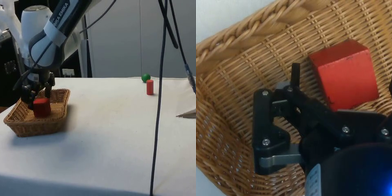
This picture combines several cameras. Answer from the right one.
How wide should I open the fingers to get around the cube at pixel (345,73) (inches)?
2.0 in
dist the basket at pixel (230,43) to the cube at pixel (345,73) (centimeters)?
10.2 cm
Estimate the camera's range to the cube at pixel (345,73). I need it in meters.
0.245 m
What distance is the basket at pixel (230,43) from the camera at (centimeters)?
22.2 cm
